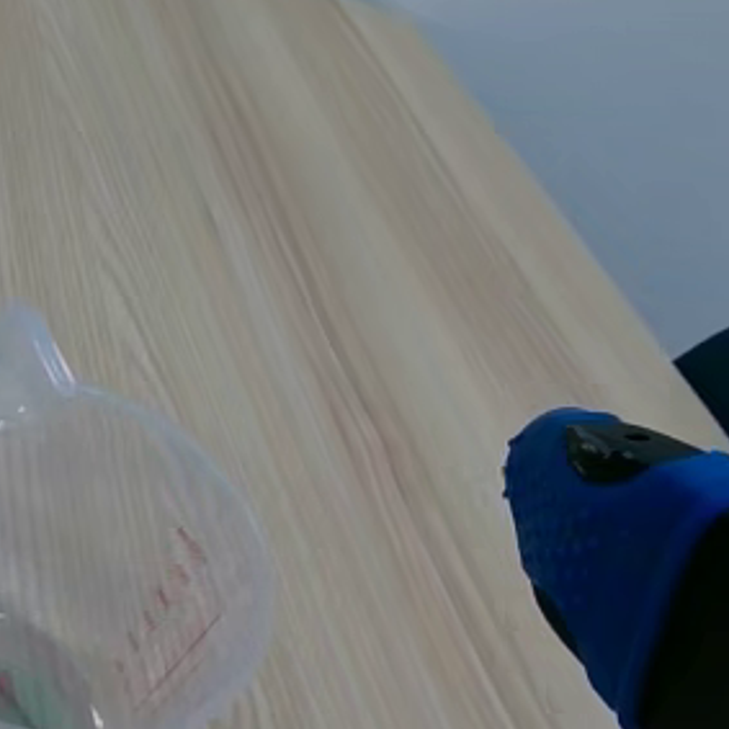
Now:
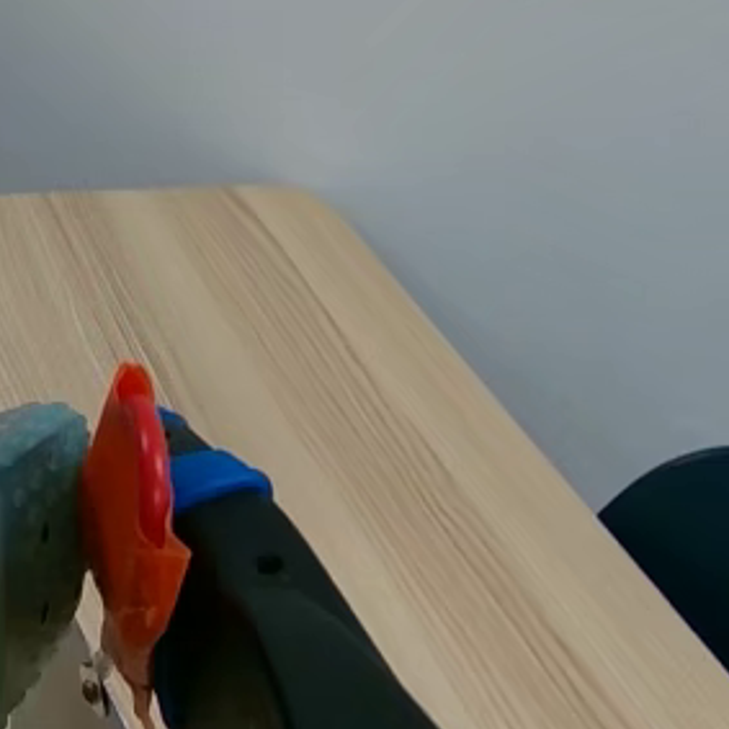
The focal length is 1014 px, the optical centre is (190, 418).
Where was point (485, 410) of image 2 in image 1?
[564, 244]
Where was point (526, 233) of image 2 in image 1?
[621, 107]
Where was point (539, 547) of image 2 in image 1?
[610, 369]
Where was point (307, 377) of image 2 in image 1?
[389, 164]
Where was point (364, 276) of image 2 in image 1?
[453, 101]
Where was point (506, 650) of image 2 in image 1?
hidden
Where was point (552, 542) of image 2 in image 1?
[623, 369]
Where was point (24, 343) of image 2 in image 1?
[99, 50]
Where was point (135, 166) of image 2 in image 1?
out of view
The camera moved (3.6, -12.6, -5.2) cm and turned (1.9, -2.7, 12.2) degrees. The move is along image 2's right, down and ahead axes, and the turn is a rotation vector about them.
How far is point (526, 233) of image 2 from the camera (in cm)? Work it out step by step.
Same point in image 1: (621, 107)
Lens distortion: small
With the camera's turn undone = (621, 107) rotated by (-1.9, 2.7, -12.2) degrees = (600, 48)
Parallax in y = 48 - 233 = -185 px
Pixels from centre = 48 - 418 = -370 px
Depth = (focal length · move down - pixels from centre · move ahead) / parallax = (1014 · (-12.6) - (-370) · (-5.2)) / (-185) = (-12776.4 - 1924) / (-185) = -14700.4 / (-185) = 79.5 cm
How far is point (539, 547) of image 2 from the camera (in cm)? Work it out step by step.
Same point in image 1: (610, 369)
Lens distortion: small
With the camera's turn undone = (610, 369) rotated by (-1.9, 2.7, -12.2) degrees = (649, 307)
Parallax in y = 307 - 547 = -240 px
Pixels from centre = 307 - 418 = -111 px
Depth = (focal length · move down - pixels from centre · move ahead) / parallax = (1014 · (-12.6) - (-111) · (-5.2)) / (-240) = (-12776.4 - 577.2) / (-240) = -13353.6 / (-240) = 55.6 cm
